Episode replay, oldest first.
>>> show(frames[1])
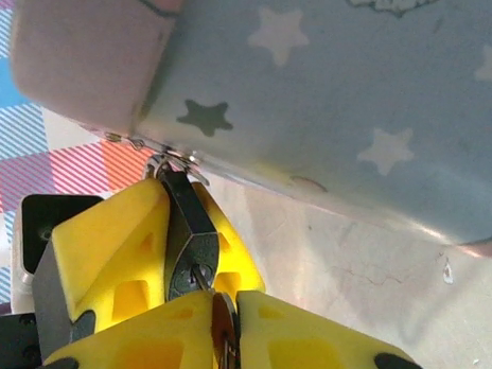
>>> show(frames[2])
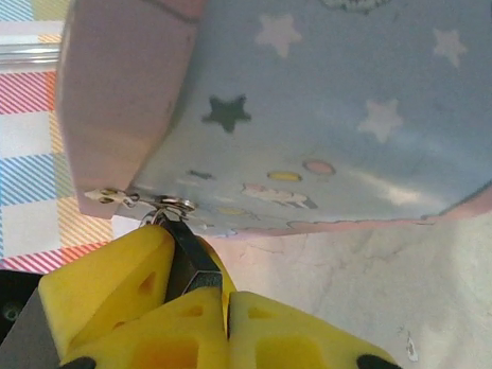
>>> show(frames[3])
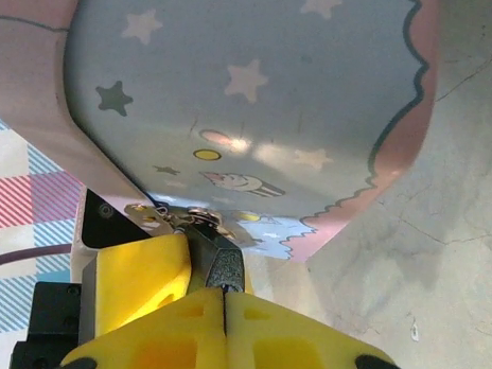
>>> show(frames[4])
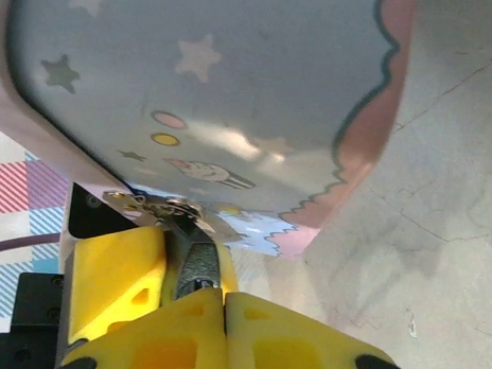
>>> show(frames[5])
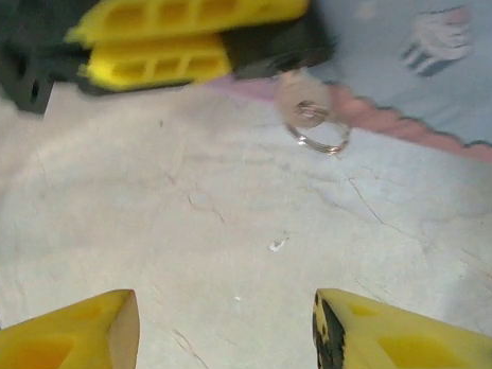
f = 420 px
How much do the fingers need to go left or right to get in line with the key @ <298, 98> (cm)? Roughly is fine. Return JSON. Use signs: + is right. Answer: {"right_cm": 2}
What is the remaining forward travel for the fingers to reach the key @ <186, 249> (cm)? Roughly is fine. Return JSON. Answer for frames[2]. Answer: {"estimate_cm": 2}
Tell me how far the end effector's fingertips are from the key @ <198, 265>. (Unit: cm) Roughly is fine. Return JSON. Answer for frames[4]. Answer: {"estimate_cm": 2}
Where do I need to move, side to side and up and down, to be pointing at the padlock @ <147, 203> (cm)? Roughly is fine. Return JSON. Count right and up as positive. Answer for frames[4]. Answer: {"right_cm": -2, "up_cm": 1}
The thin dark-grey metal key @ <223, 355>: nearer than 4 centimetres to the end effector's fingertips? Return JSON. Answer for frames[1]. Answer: {"estimate": true}
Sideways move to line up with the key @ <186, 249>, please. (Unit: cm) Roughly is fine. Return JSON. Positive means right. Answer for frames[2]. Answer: {"right_cm": -1}
